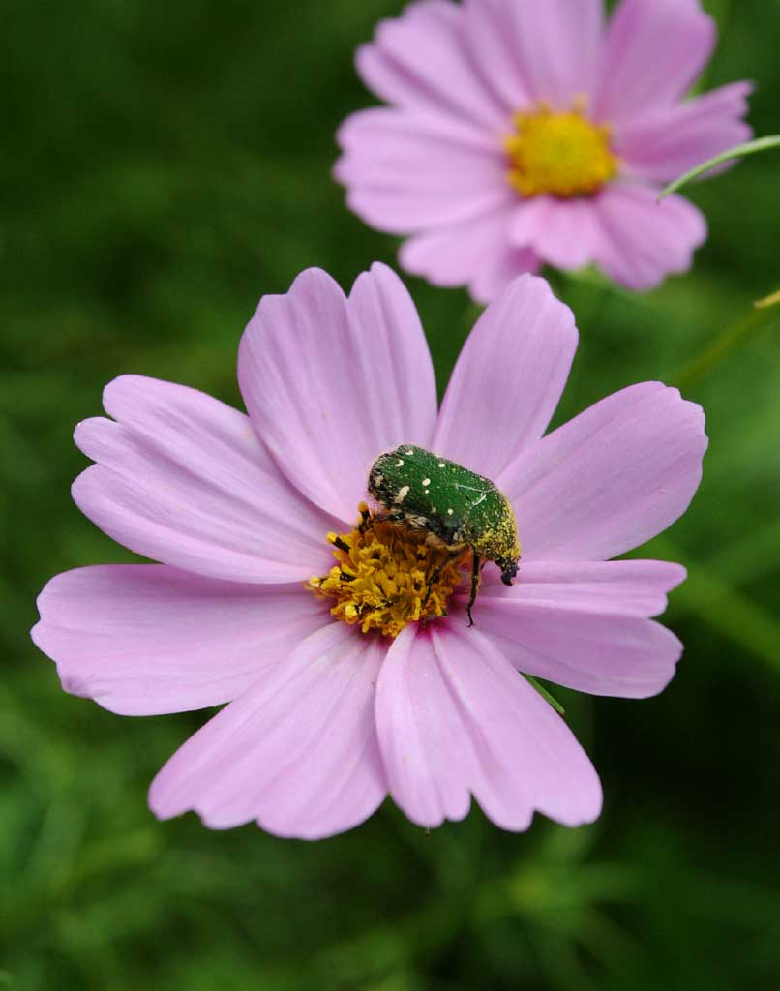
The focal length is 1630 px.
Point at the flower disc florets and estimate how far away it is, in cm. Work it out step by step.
Pixel: (387, 576)
Edges: (311, 578), (463, 576)
Apparent span = √((463 − 311)² + (578 − 576)²) = 152 px
Actual span ≈ 1.4 cm
Distance from the camera = focal length × actual span / apparent span = 1630 × 1.4 / 152 = 15.0 cm
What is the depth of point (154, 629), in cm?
13.9
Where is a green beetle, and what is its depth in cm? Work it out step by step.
Pixel: (449, 507)
Edges: (379, 456), (517, 561)
Apparent span = √((517 − 379)² + (561 − 456)²) = 173 px
Actual span ≈ 1.5 cm
Distance from the camera = focal length × actual span / apparent span = 1630 × 1.5 / 173 = 14.1 cm
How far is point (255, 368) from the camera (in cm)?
14.4
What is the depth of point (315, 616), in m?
0.147
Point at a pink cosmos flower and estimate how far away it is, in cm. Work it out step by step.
Pixel: (311, 488)
Edges: (33, 636), (692, 493)
Apparent span = √((692 − 33)² + (636 − 493)²) = 674 px
Actual span ≈ 5.8 cm
Distance from the camera = focal length × actual span / apparent span = 1630 × 5.8 / 674 = 14.0 cm
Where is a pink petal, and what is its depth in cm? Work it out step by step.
Pixel: (167, 634)
Edges: (33, 636), (326, 620)
Apparent span = √((326 − 33)² + (636 − 620)²) = 293 px
Actual span ≈ 2.5 cm
Distance from the camera = focal length × actual span / apparent span = 1630 × 2.5 / 293 = 13.9 cm
